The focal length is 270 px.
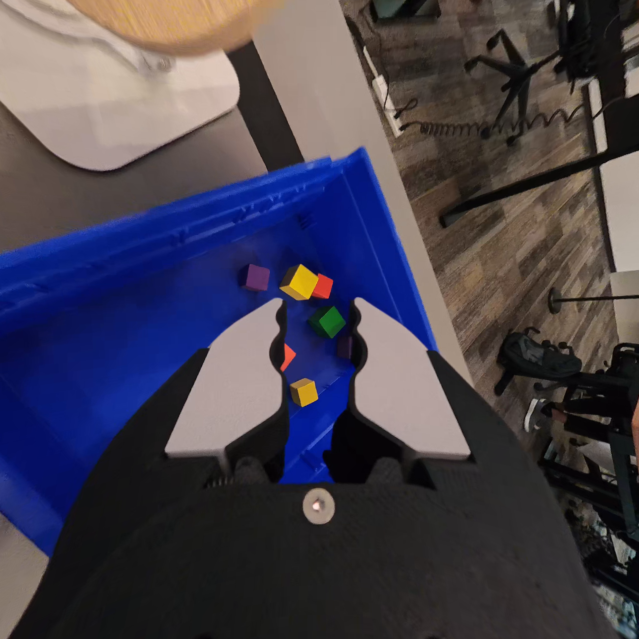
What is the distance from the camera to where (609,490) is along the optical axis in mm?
1974

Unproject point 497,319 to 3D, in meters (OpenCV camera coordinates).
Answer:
(1.293, 0.001, 1.952)

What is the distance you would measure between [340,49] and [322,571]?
17.69 inches

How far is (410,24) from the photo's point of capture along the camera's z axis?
1.423 m

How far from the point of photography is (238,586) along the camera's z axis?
4.0 centimetres

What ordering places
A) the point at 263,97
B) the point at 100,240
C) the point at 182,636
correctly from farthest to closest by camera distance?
the point at 263,97
the point at 100,240
the point at 182,636

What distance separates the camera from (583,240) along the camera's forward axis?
2.906 meters

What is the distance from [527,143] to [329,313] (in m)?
2.885

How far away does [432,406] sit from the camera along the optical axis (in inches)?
2.90

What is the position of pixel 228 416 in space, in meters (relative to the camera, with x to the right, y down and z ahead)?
(-0.024, 0.025, 0.070)

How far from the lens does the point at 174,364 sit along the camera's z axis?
225mm

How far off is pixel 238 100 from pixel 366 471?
1.115 feet

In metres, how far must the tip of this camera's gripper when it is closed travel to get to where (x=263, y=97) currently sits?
0.250

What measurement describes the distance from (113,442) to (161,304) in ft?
0.594

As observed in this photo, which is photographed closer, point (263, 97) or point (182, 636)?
point (182, 636)

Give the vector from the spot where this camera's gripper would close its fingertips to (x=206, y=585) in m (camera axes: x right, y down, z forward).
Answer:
(-0.017, 0.048, -0.104)

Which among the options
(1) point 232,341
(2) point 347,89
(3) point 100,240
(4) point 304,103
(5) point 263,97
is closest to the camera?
(1) point 232,341

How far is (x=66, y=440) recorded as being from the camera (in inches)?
7.47

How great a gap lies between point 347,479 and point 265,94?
35.8 centimetres

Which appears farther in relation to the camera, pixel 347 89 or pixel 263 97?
pixel 347 89

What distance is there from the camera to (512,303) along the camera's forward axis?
2.079 m

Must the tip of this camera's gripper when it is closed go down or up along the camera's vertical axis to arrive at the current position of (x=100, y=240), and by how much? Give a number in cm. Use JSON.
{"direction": "up", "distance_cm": 2.8}

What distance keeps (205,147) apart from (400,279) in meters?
0.209

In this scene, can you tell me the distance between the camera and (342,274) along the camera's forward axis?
11.23 inches

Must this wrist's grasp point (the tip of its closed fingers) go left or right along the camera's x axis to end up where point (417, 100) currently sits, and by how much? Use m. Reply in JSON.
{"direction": "right", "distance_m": 0.534}

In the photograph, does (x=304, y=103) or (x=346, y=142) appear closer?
(x=304, y=103)

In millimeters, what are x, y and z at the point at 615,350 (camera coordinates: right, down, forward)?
(2353, 245, 2131)
